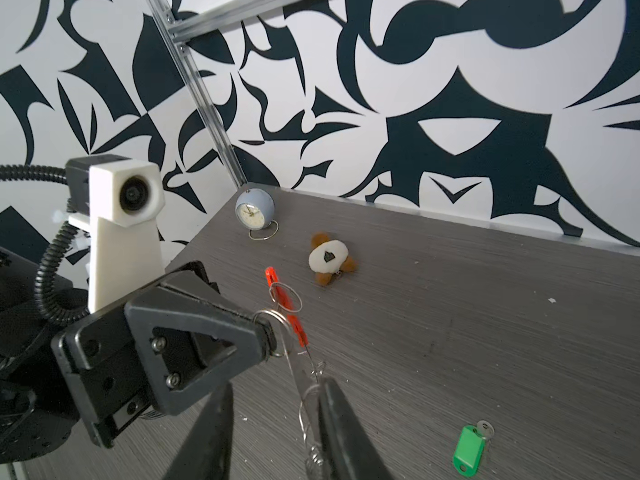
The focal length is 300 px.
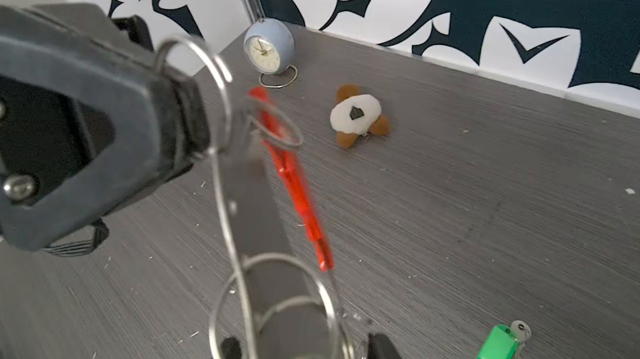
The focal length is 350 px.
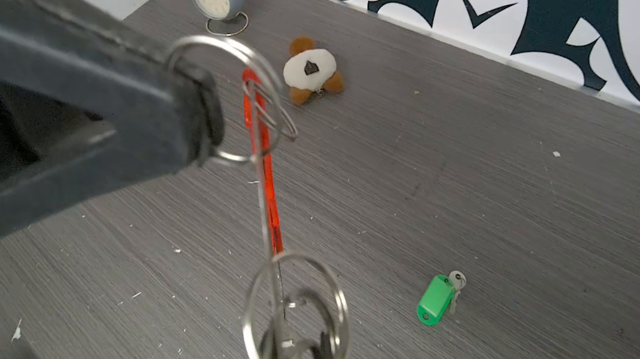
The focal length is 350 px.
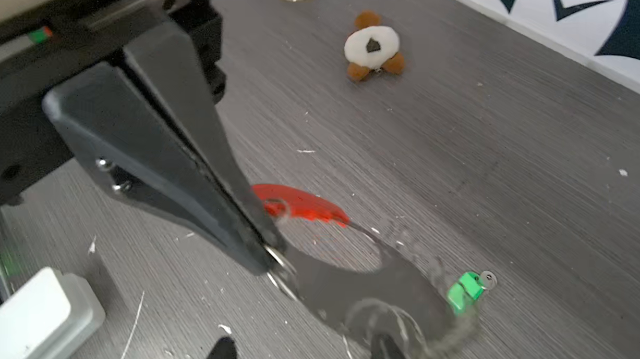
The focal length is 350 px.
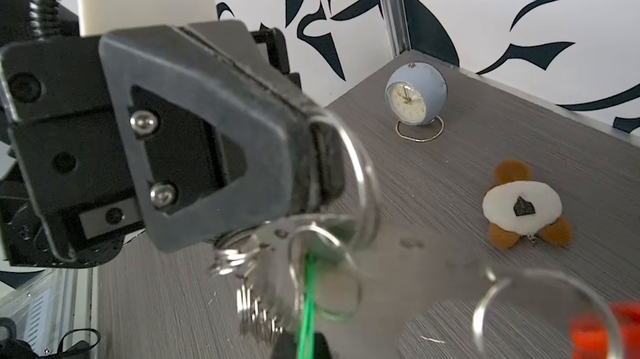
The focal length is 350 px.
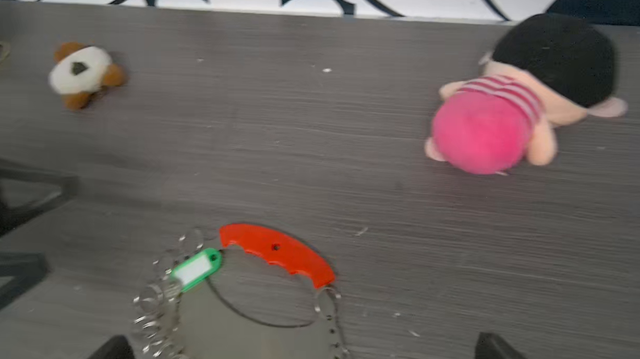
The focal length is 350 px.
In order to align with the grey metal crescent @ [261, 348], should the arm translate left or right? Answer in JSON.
{"value": "left"}

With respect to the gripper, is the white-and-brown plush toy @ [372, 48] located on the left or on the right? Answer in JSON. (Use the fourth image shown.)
{"value": "right"}

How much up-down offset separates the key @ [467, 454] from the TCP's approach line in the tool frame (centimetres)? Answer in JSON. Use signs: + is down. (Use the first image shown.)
{"down_cm": 27.7}

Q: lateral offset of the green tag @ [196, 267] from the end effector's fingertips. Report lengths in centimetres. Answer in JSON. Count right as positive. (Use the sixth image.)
{"right_cm": -9.8}

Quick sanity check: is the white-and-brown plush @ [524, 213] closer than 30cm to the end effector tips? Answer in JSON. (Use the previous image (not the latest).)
{"value": false}

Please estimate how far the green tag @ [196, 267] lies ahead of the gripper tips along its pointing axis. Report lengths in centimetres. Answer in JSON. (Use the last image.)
{"value_cm": 18.1}

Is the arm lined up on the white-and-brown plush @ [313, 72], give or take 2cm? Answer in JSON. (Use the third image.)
{"value": false}

